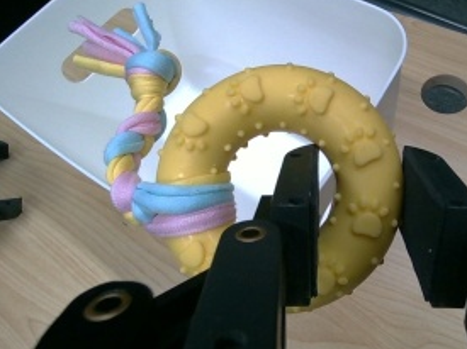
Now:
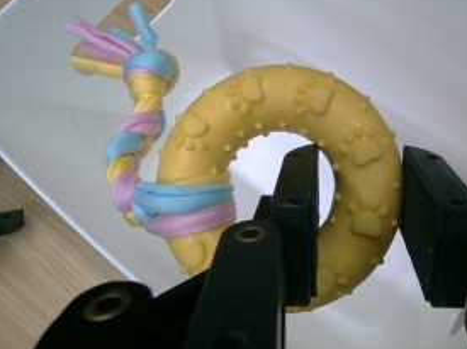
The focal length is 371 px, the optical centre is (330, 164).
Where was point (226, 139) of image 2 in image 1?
moved
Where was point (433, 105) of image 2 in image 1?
hidden
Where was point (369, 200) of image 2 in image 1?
moved
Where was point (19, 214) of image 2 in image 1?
[18, 202]
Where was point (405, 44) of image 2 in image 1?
[307, 48]
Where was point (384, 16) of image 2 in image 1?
[289, 29]
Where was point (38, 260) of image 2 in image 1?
[35, 241]
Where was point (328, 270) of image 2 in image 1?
moved
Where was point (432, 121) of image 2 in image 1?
hidden
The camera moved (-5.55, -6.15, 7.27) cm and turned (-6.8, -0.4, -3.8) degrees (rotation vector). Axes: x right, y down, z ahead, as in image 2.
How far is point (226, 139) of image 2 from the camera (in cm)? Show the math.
In image 1: it moved, so can't triangulate
Depth by eye ≈ 9.4 cm
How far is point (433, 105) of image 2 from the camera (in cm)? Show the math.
In image 1: hidden, so can't triangulate
Depth by eye ≈ 25.3 cm
